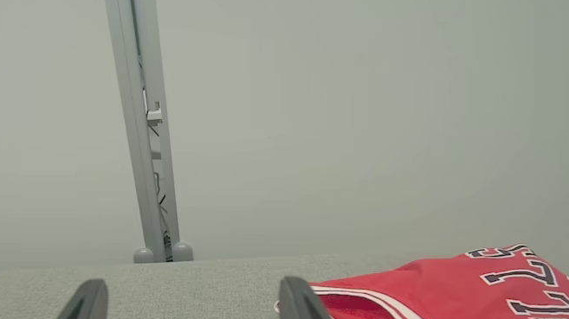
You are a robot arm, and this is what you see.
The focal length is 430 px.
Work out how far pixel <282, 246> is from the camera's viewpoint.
81.3 cm

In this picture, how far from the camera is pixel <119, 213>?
74.0 cm

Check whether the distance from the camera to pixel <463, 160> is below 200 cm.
yep

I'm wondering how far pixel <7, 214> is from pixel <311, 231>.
56.8 cm

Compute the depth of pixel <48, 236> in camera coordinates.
72.3 cm

